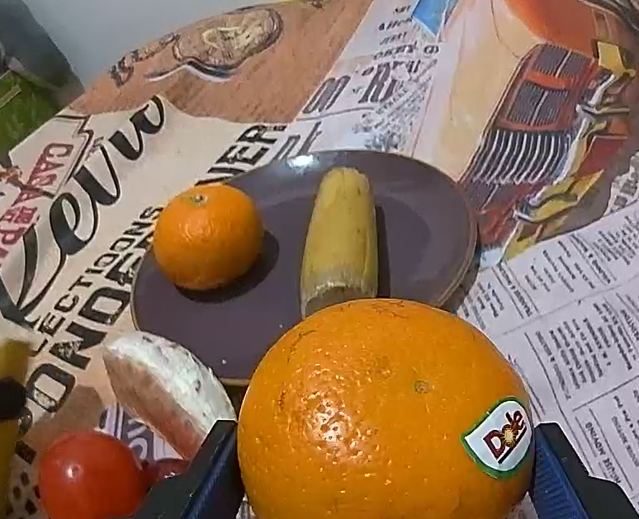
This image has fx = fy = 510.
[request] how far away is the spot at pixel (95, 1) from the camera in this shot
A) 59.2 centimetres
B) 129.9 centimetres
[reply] B
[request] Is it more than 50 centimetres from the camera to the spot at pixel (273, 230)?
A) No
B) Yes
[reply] A
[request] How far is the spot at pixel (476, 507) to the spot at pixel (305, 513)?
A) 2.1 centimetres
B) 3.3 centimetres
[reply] B
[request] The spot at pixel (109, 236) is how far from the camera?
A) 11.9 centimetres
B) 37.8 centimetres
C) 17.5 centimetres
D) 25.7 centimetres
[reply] B
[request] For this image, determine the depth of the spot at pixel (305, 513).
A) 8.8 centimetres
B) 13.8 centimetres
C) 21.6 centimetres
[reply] A
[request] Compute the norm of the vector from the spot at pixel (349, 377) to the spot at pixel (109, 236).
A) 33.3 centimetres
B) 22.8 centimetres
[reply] A
